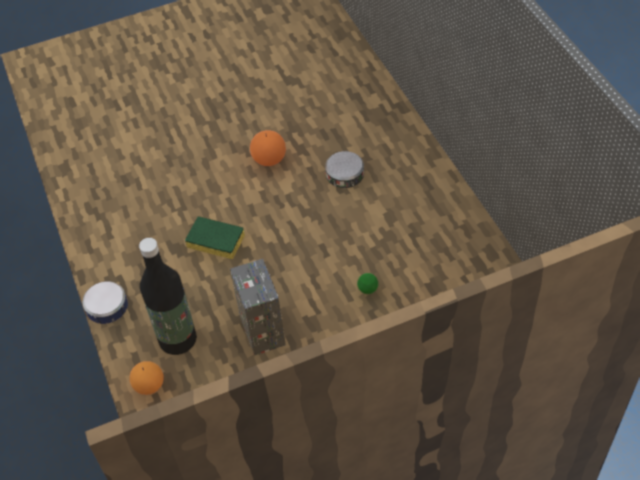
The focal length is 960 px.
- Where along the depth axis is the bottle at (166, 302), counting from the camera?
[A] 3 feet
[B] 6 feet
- [B] 6 feet
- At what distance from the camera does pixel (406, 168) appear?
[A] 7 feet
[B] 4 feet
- [A] 7 feet
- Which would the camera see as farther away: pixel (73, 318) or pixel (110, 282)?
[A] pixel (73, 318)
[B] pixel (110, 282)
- [A] pixel (73, 318)
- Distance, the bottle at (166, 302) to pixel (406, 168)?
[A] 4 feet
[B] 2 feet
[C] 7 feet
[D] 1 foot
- [B] 2 feet
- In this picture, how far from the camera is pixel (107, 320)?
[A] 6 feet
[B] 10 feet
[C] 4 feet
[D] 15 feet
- [A] 6 feet
